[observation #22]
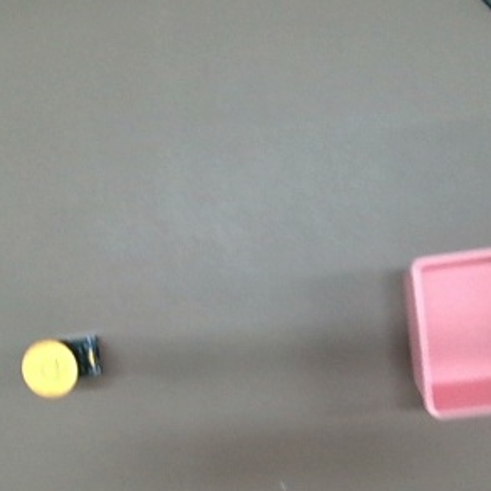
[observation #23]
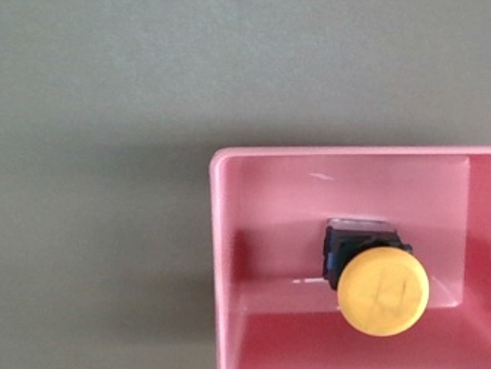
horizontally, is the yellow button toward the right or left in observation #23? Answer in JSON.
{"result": "right"}

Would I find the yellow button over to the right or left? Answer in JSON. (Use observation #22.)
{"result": "left"}

